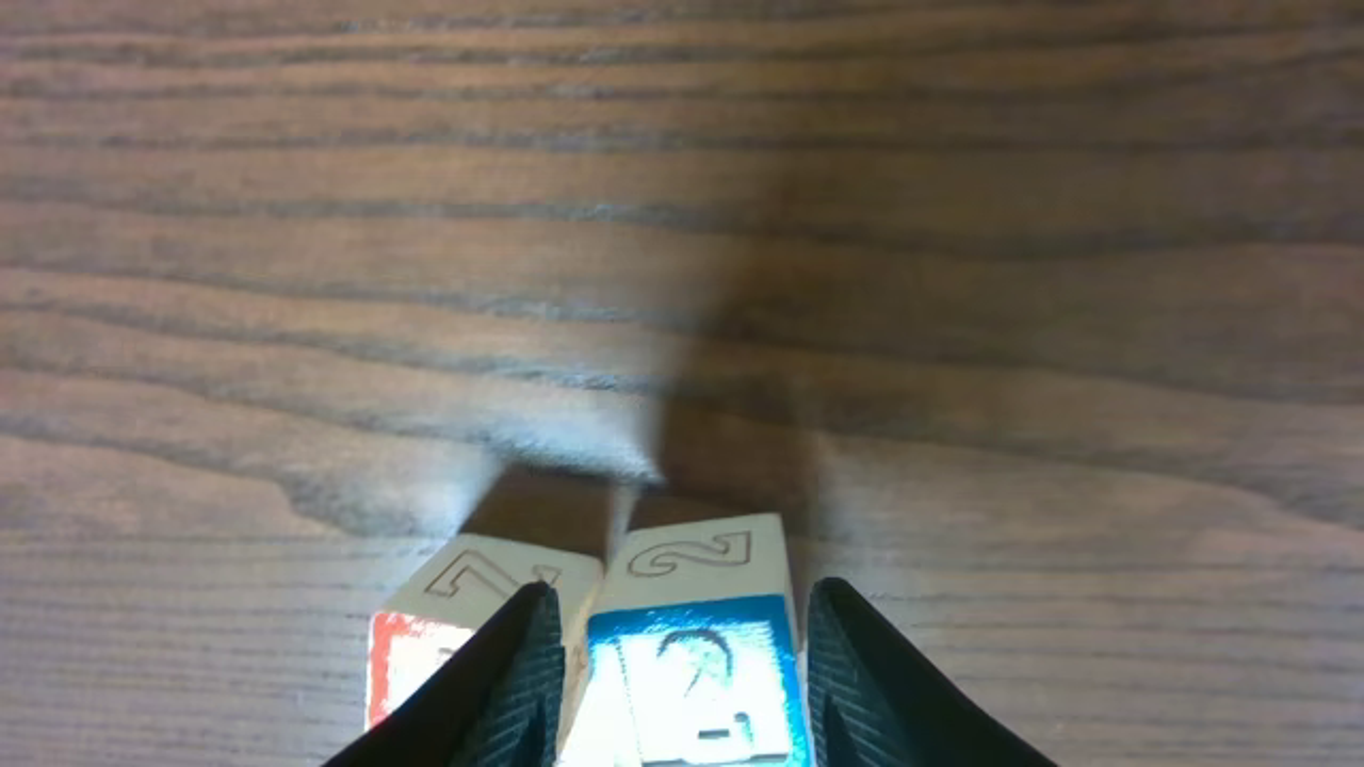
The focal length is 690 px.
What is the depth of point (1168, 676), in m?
0.122
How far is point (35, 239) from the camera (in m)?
0.134
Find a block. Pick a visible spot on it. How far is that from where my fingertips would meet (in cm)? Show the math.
Where the fingertips would meet: pixel (674, 634), depth ≈ 9.5 cm
Block: pixel (693, 702), depth ≈ 10.0 cm
Forward = object depth − fingertip depth = 10.0 − 9.5 = 0.5 cm
Right of the fingertips ≈ 0.3 cm
Down from the fingertips ≈ 1.2 cm
Straight-line distance = √(forward² + right² + down²) = √(0.5² + 0.3² + 1.2²) = 1.3 cm
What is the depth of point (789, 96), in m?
0.113
